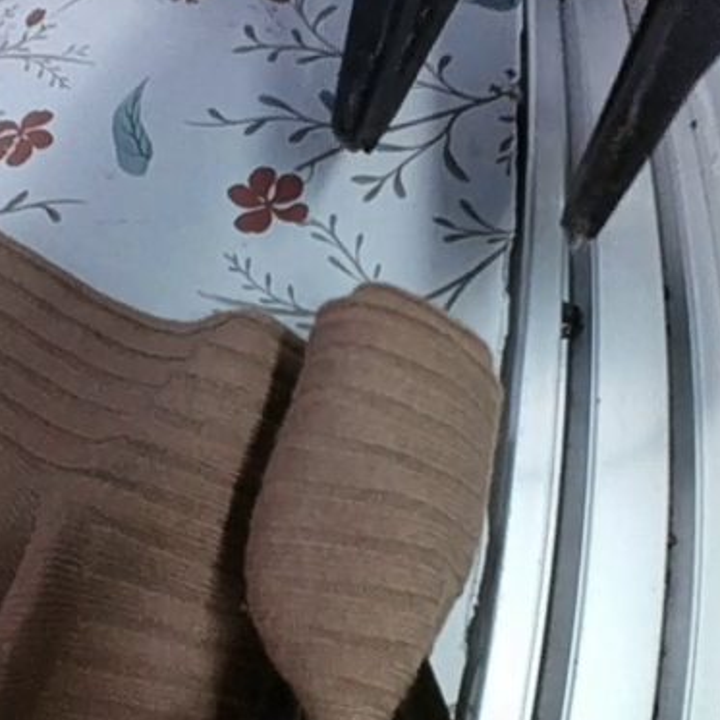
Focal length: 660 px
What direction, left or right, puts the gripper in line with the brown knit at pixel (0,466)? Left.
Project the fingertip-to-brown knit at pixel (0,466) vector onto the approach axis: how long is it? 0.017 m.
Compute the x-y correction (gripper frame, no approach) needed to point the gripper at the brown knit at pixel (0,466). Left 0.059 m; up 0.026 m.
